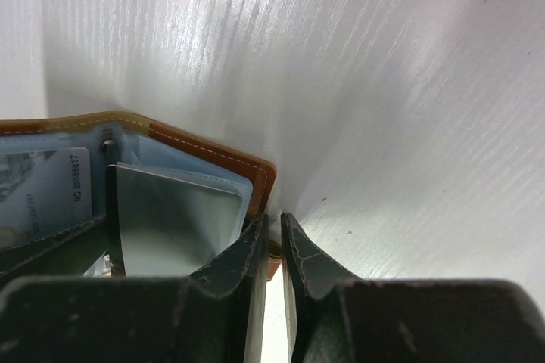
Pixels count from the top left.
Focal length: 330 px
Question: Compute the lateral displacement of the glossy silvery card located at <22, 189> from the center of the fingertips. Tell me briefly.
Answer: Looks like 93 millimetres left.

Question: What's the distance to the glossy silvery card located at <22, 189> from the camera position? Tell me briefly.
Answer: Roughly 121 millimetres from the viewpoint.

